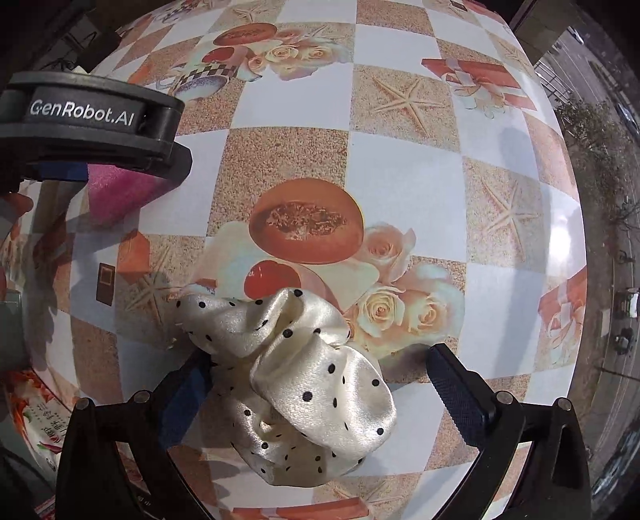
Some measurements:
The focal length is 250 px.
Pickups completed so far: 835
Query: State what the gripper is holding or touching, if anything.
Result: The gripper's jaws are open on either side of the dotted scrunchie, and it doesn't appear to be gripping anything.
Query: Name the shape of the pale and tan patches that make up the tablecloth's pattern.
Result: Squares
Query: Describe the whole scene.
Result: A cream scrunchie with black dots lies on a checkered tablecloth printed with fruit, roses and starfish, between two black gripper jaws. Something pink is near the left side, partly behind a black part labelled GenRobot.AI. An outdoor area with a paved road is visible far below on the right.
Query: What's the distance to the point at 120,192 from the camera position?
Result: 0.098 meters.
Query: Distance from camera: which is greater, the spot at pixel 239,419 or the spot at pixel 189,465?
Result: The spot at pixel 189,465.
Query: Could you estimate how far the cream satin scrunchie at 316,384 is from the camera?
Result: 0.076 meters.
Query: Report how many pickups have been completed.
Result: 835 pickups
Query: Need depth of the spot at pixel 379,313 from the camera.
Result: 0.109 meters.
